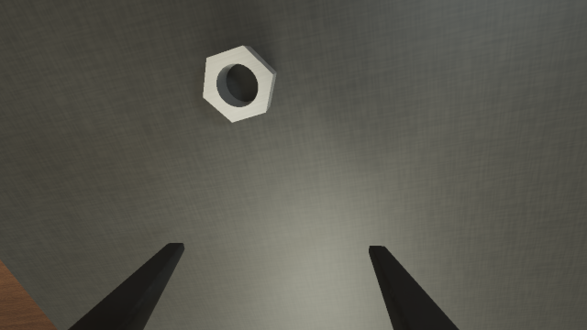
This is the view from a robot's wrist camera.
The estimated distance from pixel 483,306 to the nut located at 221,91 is 0.24 m.
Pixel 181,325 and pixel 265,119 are 0.20 m apart.
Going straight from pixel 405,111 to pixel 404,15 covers 0.05 m.
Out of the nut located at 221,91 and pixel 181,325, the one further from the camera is pixel 181,325.
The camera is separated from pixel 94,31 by 0.13 m.
